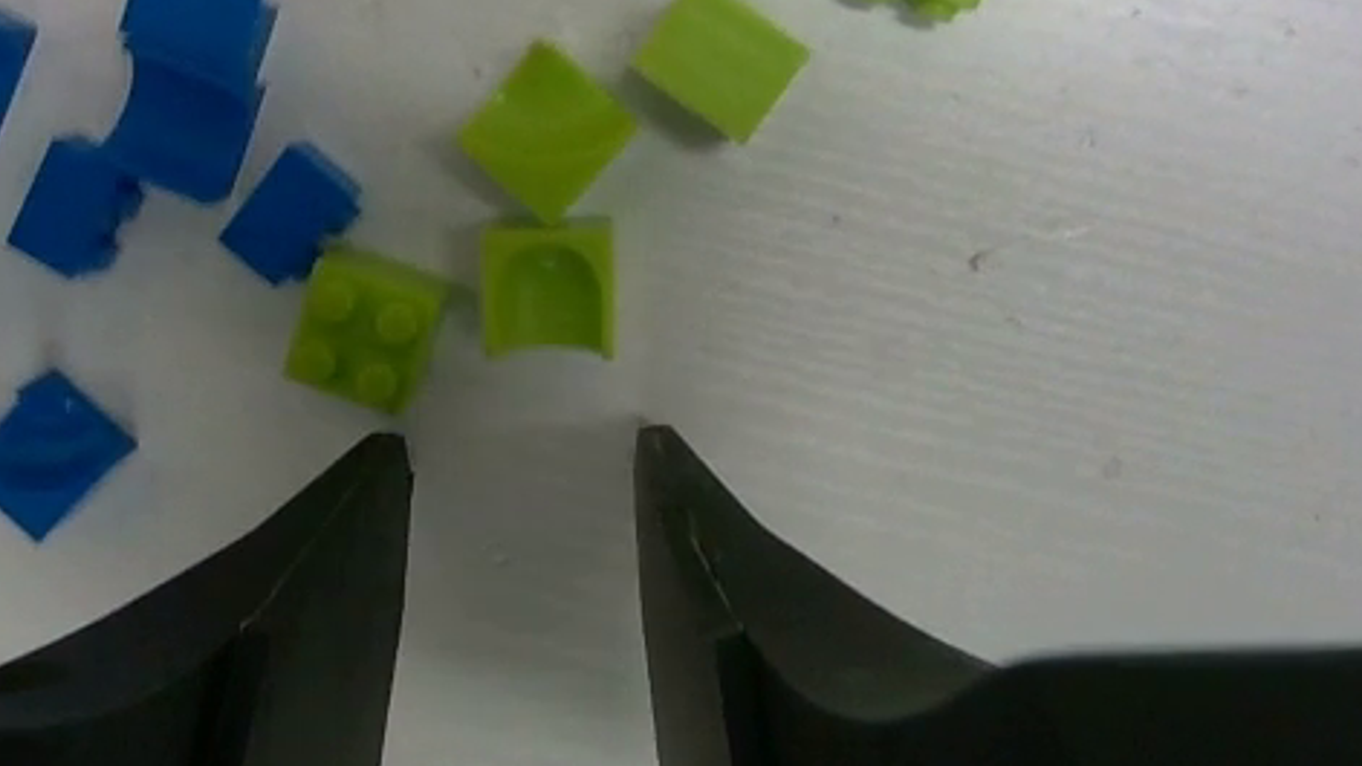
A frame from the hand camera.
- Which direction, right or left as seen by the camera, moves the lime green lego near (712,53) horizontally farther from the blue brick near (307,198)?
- right
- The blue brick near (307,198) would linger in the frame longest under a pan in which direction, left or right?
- left
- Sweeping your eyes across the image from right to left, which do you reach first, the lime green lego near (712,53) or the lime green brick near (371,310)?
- the lime green lego
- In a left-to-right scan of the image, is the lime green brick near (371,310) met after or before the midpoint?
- before
